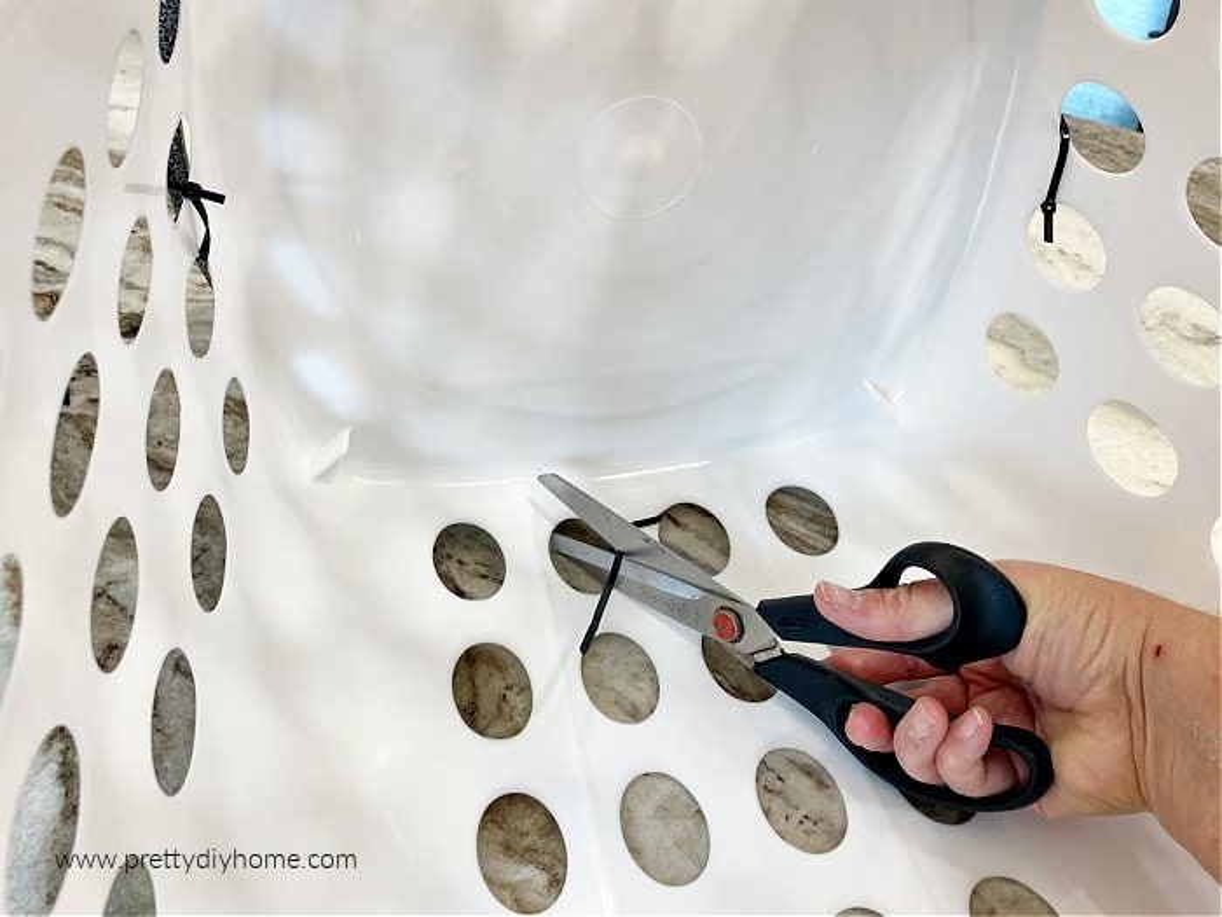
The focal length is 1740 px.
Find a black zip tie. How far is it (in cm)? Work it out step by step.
Pixel: (611, 586)
Endpoints: (580, 650), (648, 516)
Span in pixels = sqrt((648 - 580)**2 + (650 - 516)**2) = 150 px
Physical span ~ 6.0 cm
Distance from the camera = focal length * physical span / span in pixels = 1740 * 6.0 / 150 = 69.6 cm
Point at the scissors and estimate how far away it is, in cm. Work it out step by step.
Pixel: (802, 622)
Endpoints: (554, 535), (1050, 755)
Span in pixels = sqrt((1050 - 554)**2 + (755 - 535)**2) = 543 px
Physical span ~ 20.0 cm
Distance from the camera = focal length * physical span / span in pixels = 1740 * 20.0 / 543 = 64.1 cm
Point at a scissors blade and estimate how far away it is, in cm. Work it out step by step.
Pixel: (676, 598)
Endpoints: (552, 538), (777, 647)
Span in pixels = sqrt((777 - 552)**2 + (647 - 538)**2) = 250 px
Physical span ~ 9.7 cm
Distance from the camera = focal length * physical span / span in pixels = 1740 * 9.7 / 250 = 67.5 cm
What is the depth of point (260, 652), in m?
0.636
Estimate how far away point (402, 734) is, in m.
0.655
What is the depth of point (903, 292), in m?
0.766
